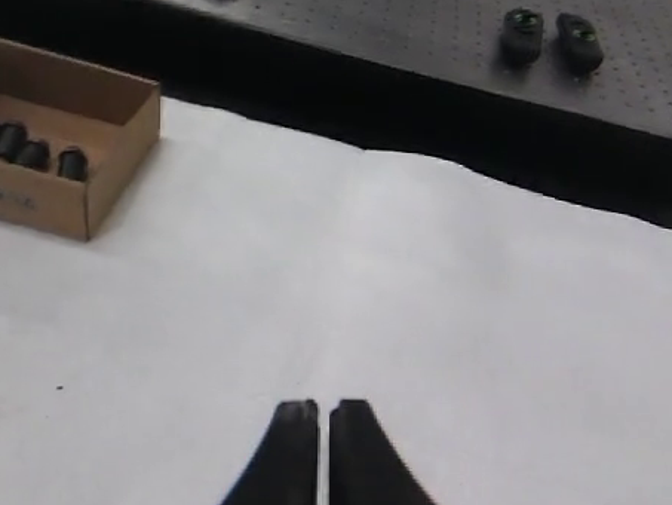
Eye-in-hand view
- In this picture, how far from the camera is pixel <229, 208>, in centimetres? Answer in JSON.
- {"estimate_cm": 55.0}
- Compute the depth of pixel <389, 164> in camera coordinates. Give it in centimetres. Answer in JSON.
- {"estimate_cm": 63.8}
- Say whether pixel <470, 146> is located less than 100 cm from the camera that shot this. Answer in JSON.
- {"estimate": true}
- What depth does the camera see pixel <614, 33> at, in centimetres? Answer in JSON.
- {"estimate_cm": 81.7}
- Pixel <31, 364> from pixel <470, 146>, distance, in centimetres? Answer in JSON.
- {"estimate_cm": 44.7}
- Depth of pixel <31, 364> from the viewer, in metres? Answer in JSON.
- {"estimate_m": 0.420}
